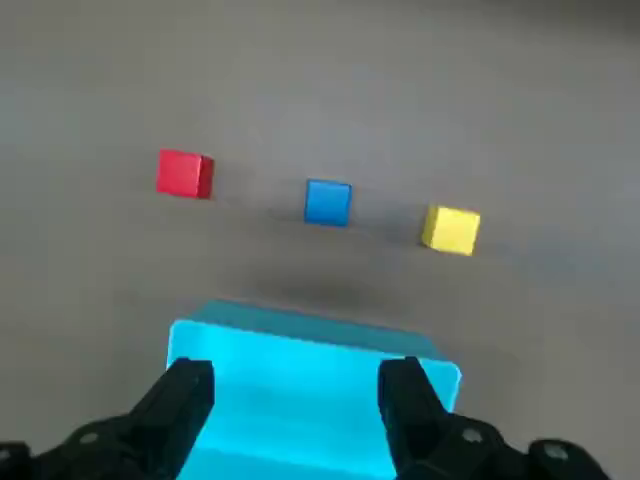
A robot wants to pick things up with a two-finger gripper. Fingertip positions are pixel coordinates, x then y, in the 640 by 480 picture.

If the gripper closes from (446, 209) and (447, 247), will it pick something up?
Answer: No

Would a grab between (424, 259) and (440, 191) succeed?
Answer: Yes

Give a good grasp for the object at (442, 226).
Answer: [[417, 213], [475, 244]]

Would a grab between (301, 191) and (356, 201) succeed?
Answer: Yes

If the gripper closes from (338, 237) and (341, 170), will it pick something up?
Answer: Yes

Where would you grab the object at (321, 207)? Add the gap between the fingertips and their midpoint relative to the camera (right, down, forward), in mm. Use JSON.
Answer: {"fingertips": [[299, 199], [356, 206]], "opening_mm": 71, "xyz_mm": [6, -50, 471]}

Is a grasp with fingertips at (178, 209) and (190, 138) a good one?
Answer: Yes

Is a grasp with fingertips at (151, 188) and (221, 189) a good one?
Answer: Yes

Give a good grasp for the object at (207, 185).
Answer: [[157, 168], [218, 177]]

